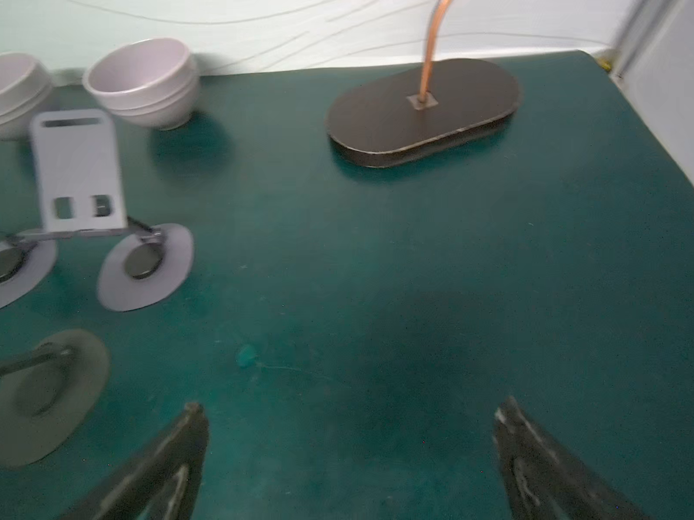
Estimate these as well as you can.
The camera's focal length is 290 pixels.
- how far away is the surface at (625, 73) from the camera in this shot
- 0.368 m
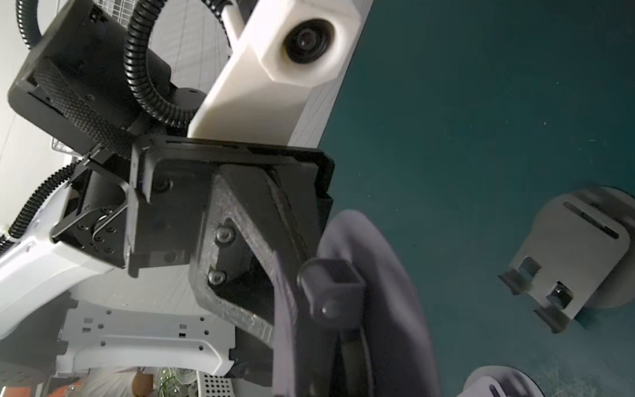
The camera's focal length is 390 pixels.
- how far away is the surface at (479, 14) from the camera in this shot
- 0.448 m
